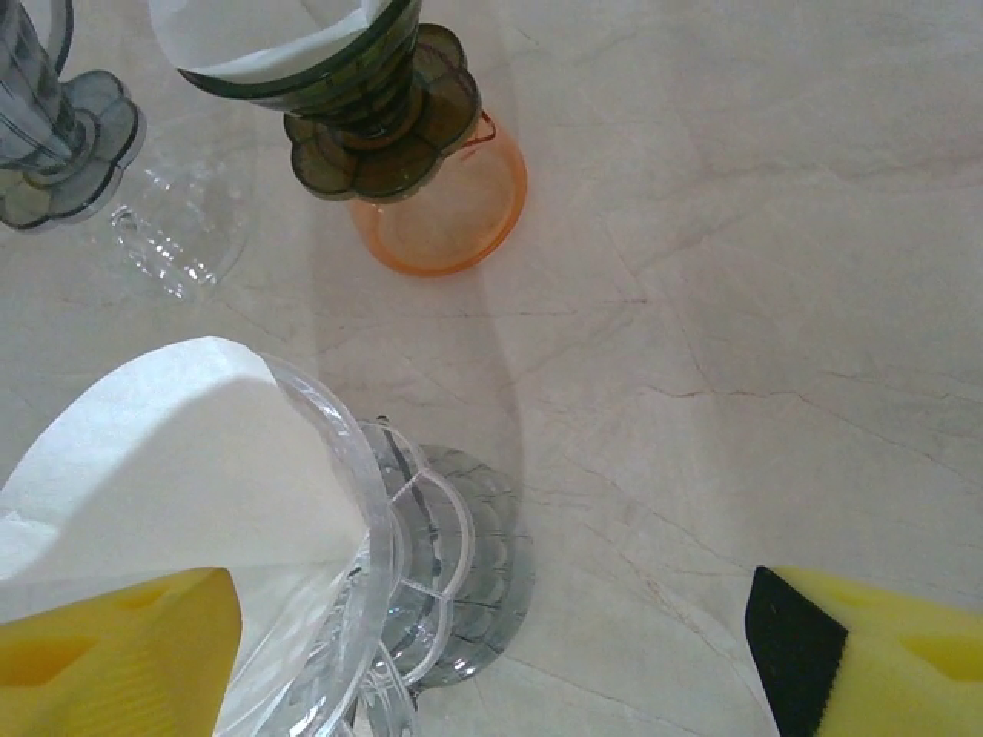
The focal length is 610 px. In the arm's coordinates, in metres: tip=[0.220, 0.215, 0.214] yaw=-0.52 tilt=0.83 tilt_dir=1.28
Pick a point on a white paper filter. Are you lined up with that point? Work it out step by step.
White paper filter: pixel (182, 464)
Where the gripper would land if it went straight down: (602, 590)
Offset right in the image ≈ -0.090 m
Offset up in the image ≈ 0.032 m
Image right, in the arm's axes = (cos(yaw), sin(yaw)) = (cos(-0.52), sin(-0.52)) = (0.868, -0.497)
Image up, in the arm's axes = (-sin(yaw), cos(yaw)) = (0.497, 0.868)
Move = offset right × image right + offset up × image up = -0.090 × (0.868, -0.497) + 0.032 × (0.497, 0.868) = (-0.062, 0.073) m
Goal = tip + move = (0.220, 0.215) + (-0.062, 0.073) = (0.158, 0.288) m
Length of the move = √((-0.062)² + 0.073²) = 0.096 m
Lined up (within 0.02 m)? 0.096 ≥ 0.02, so no
